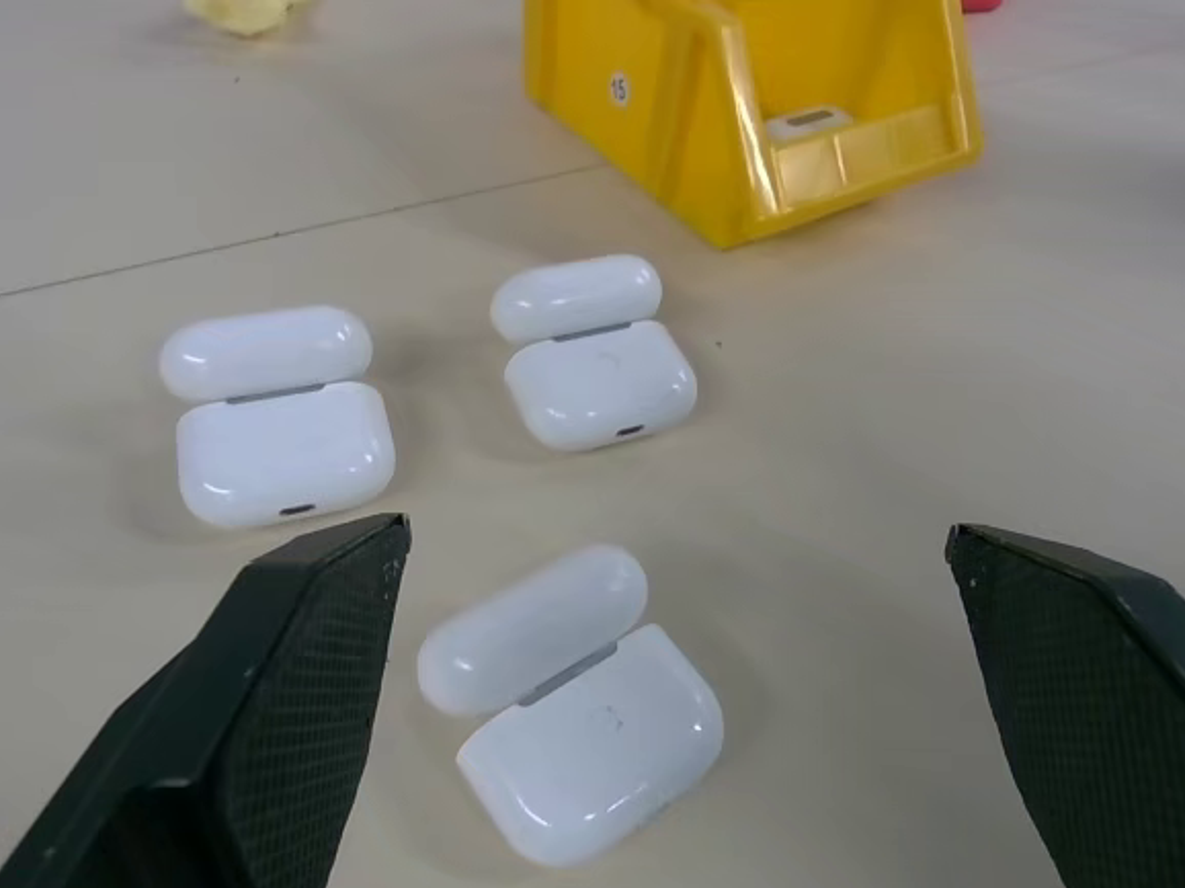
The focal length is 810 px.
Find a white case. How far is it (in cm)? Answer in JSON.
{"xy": [603, 378], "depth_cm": 22.5}
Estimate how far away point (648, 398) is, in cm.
22.5
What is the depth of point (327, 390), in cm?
21.1
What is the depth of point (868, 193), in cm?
31.0
